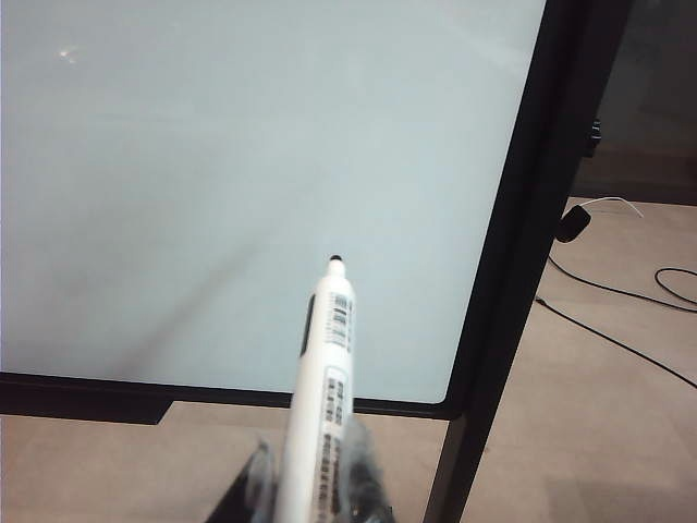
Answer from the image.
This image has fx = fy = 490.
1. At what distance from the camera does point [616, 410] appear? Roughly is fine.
about 1.31 metres
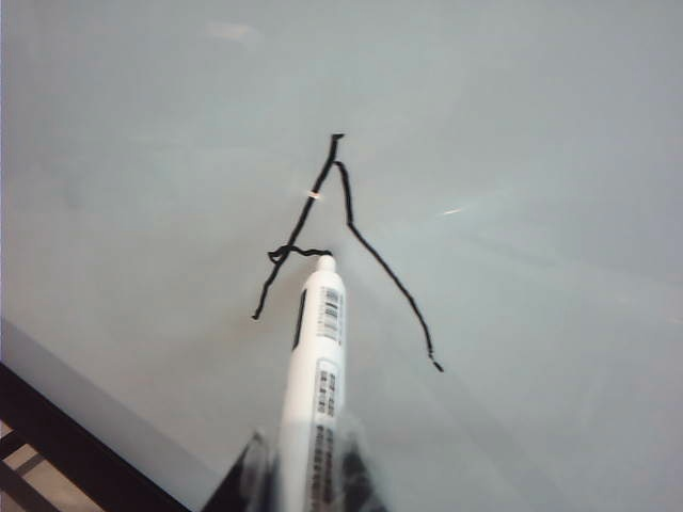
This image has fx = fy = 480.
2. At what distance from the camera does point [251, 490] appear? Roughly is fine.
about 0.08 metres
